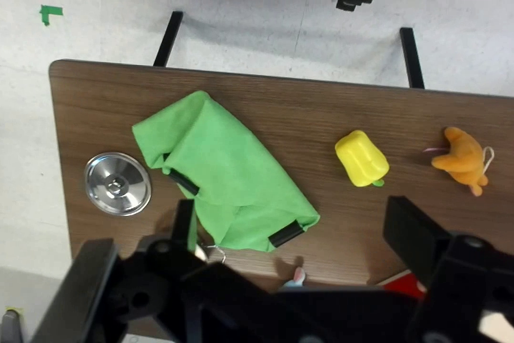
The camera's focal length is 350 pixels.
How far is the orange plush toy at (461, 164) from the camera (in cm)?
37.4
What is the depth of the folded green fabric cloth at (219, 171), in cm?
46.5
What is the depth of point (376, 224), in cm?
46.0
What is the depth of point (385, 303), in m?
0.091
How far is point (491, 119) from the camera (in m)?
0.397
